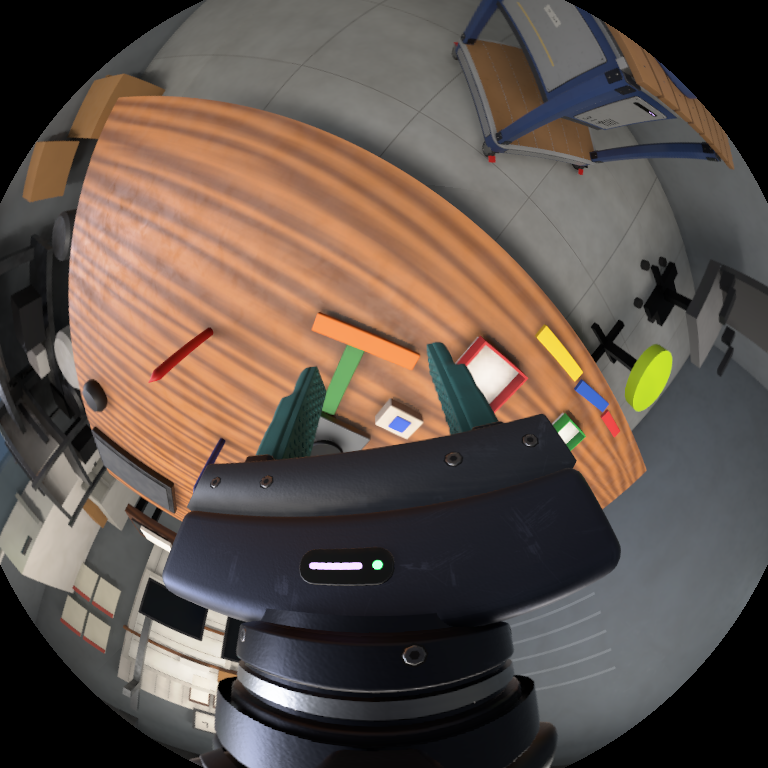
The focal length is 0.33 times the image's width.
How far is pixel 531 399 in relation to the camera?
0.45m

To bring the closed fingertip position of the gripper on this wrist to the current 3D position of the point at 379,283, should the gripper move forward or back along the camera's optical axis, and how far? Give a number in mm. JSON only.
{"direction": "forward", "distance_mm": 177}

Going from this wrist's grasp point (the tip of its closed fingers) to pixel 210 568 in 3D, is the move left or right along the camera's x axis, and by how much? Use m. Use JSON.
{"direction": "left", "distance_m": 0.035}

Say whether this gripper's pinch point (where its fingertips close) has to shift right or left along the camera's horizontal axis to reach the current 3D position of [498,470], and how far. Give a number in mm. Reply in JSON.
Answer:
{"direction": "right", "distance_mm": 32}

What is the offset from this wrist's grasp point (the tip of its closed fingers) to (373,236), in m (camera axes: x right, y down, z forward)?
(-0.008, -0.182, 0.141)

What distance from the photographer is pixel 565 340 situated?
0.38m

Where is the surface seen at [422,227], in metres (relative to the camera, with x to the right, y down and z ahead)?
(0.050, -0.204, 0.288)

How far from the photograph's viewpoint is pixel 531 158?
26.91 inches

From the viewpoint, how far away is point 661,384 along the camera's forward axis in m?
0.77

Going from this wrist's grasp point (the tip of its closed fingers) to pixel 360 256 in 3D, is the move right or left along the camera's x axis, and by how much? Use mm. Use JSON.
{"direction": "left", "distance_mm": 25}

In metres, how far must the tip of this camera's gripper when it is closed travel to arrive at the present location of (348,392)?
0.28

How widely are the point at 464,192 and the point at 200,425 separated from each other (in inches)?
47.39

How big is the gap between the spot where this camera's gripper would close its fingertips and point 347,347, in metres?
0.23

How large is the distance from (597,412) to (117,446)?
57.19 inches

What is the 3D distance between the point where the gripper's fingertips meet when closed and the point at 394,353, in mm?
219

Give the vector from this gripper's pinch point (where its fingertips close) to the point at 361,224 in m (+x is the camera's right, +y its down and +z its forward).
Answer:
(-0.023, -0.196, 0.132)

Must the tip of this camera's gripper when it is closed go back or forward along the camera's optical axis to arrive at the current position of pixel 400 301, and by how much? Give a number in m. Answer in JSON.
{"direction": "forward", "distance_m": 0.191}

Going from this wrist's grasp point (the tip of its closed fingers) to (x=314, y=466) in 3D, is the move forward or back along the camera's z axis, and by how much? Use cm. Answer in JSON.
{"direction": "back", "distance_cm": 8.7}

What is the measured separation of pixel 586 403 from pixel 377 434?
0.48 meters

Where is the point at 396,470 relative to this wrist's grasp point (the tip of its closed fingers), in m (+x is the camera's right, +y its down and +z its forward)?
(0.009, 0.030, -0.093)
